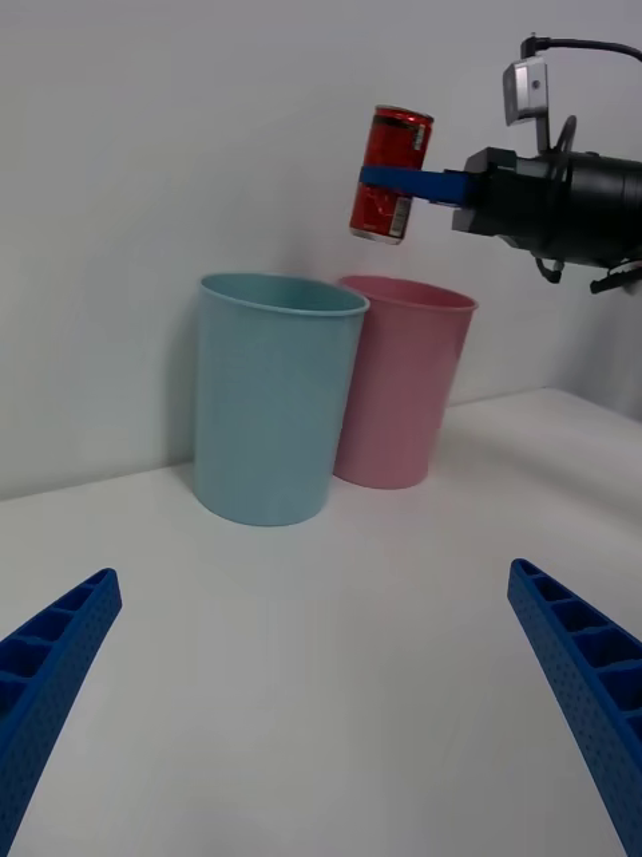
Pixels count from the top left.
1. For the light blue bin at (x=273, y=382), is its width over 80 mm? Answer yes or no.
yes
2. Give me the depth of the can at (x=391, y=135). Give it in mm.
roughly 409 mm
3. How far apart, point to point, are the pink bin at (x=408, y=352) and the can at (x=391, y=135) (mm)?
roughly 200 mm
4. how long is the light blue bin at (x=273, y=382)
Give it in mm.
roughly 267 mm
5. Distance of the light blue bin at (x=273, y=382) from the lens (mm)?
roughly 447 mm
